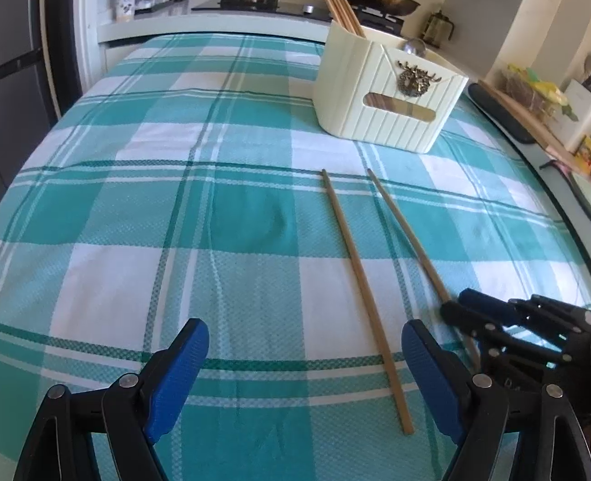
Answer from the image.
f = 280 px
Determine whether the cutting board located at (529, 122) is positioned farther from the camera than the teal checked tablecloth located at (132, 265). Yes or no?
yes

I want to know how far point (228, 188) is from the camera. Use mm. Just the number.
233

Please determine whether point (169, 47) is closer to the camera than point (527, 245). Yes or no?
no

